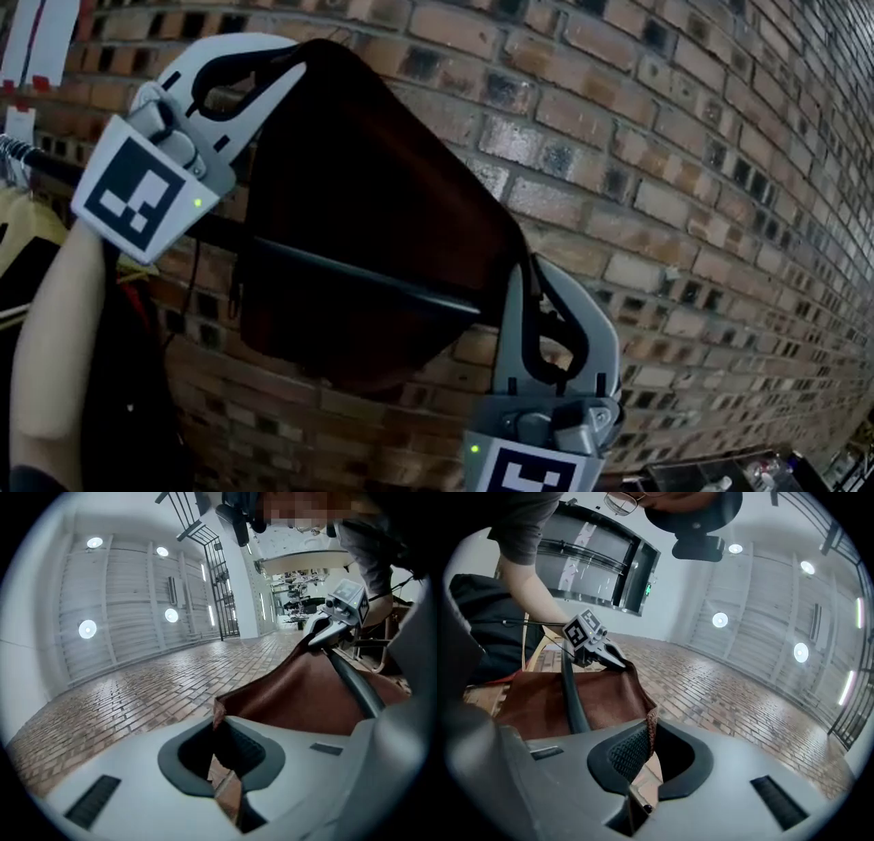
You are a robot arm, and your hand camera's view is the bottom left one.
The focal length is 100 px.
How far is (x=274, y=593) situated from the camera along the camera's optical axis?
18.901 feet

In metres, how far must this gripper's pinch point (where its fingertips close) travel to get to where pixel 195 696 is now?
0.432

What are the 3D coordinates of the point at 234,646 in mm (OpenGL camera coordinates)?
(330, 358, -2014)

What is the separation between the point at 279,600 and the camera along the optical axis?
574.9cm

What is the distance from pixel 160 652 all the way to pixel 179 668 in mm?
3414

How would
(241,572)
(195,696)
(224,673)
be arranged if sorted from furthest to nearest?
(241,572)
(224,673)
(195,696)

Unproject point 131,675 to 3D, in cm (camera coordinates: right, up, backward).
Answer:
(-126.5, -15.7, -124.8)

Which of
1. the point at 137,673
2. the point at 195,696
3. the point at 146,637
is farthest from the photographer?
the point at 146,637

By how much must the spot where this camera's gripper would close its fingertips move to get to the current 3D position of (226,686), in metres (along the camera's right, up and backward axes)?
(0.041, -0.068, -0.440)

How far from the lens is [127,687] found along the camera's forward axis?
78.5 centimetres

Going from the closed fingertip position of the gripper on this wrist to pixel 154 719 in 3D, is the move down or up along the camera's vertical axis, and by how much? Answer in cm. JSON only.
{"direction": "down", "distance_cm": 17.9}

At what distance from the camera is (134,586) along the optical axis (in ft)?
9.311

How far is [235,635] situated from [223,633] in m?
0.744

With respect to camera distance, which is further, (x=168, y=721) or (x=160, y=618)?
(x=160, y=618)

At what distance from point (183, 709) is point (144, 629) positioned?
14.311 feet

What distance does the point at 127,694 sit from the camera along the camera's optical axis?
2.078 feet

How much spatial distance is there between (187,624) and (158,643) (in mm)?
1837

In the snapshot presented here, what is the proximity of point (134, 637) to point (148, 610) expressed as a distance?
1.308 meters

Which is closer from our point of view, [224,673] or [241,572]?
[224,673]

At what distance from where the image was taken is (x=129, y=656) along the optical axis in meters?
2.998

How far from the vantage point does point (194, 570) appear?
192.04 inches

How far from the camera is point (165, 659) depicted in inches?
82.19

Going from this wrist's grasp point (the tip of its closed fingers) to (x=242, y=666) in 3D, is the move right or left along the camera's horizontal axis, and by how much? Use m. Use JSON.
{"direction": "right", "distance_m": 0.192}

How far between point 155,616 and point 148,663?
2870 mm

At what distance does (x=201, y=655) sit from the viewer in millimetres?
1624

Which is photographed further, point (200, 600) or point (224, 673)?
point (200, 600)

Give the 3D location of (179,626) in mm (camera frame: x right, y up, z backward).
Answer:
(-1846, 1809, -4694)
